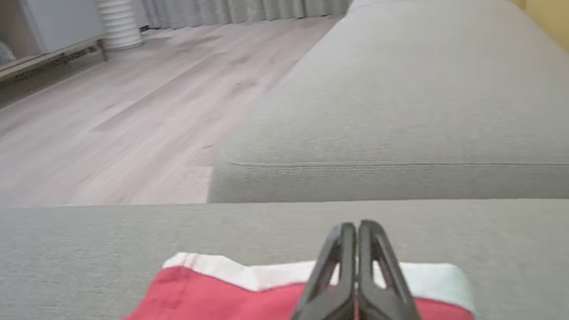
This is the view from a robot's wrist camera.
the point at (155, 93) z-depth:
2.12 metres
the point at (199, 91)–the point at (155, 93) distance:
0.22 metres
the point at (234, 149) depth from viewpoint:
0.57 metres
the point at (180, 48) camera depth:
3.00 metres
the point at (94, 181) camera depth:
1.36 metres
depth diff the point at (199, 91) - the point at (471, 114):
1.55 metres
